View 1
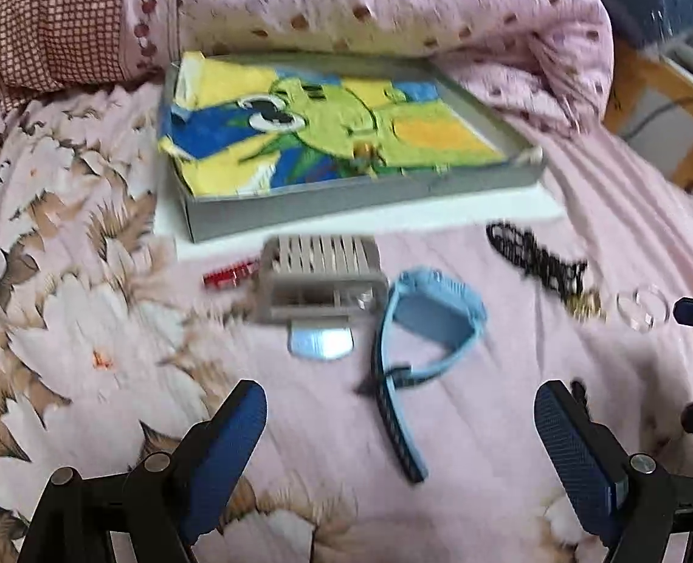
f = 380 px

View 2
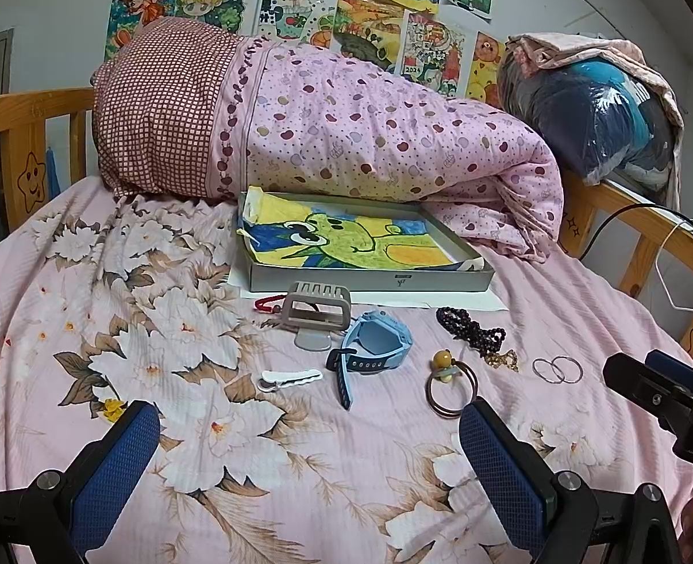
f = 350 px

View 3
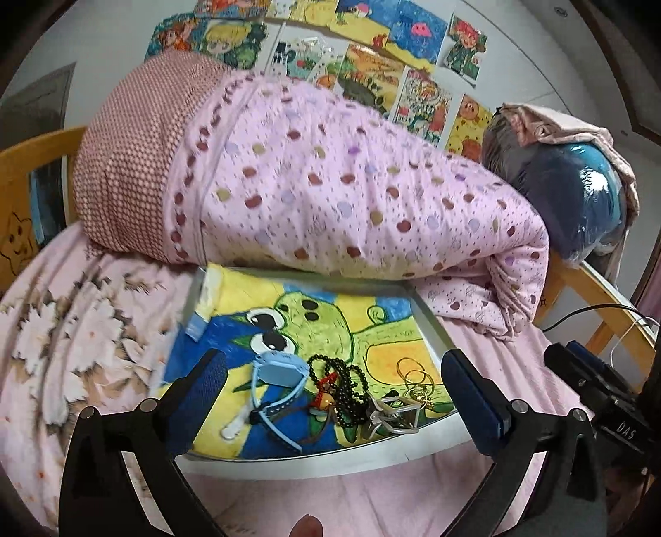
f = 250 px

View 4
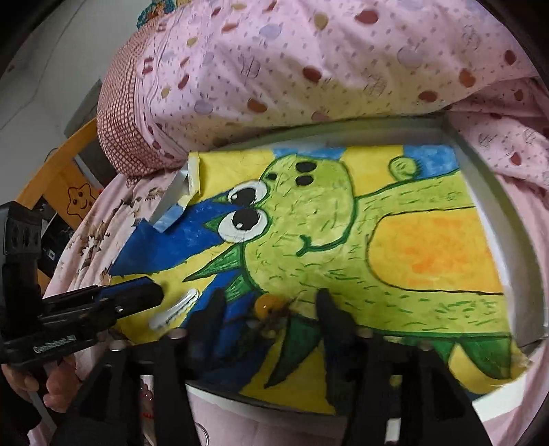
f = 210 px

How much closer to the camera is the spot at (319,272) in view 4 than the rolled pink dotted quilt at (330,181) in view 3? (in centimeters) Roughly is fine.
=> 15
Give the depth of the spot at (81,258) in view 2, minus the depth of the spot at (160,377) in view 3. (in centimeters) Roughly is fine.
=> 13
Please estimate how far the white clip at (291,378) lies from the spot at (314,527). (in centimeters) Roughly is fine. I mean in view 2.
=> 13
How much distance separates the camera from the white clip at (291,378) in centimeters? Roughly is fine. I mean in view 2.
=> 27
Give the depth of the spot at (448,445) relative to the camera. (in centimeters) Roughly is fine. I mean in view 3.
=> 23
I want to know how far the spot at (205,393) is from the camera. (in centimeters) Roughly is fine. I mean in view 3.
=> 8
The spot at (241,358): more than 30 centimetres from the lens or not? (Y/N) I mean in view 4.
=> N
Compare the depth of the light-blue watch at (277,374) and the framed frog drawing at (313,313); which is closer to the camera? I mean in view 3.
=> light-blue watch
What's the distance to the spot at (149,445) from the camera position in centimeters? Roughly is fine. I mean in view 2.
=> 9
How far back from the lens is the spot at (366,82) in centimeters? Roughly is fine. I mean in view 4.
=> 12
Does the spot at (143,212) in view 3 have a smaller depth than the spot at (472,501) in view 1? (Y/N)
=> N
